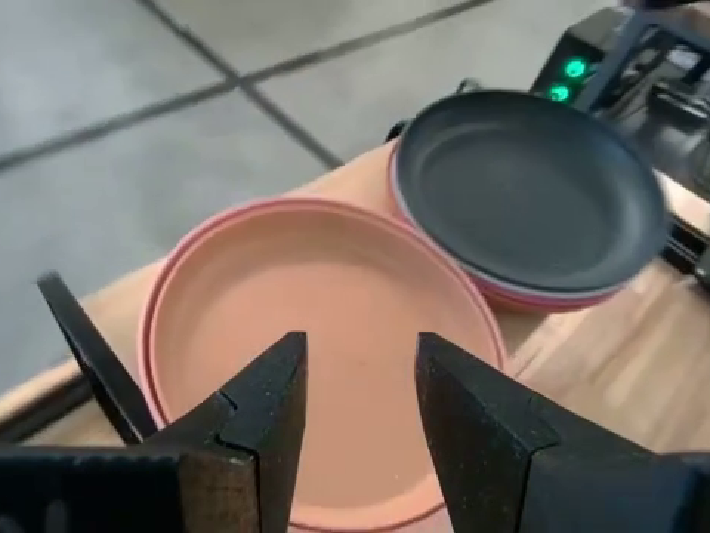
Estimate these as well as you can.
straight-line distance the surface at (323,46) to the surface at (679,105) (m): 1.755
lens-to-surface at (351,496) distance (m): 0.234
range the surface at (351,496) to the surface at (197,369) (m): 0.104
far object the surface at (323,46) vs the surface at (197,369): surface at (323,46)
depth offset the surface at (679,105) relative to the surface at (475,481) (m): 2.305
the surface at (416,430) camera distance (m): 0.275
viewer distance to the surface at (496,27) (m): 3.021
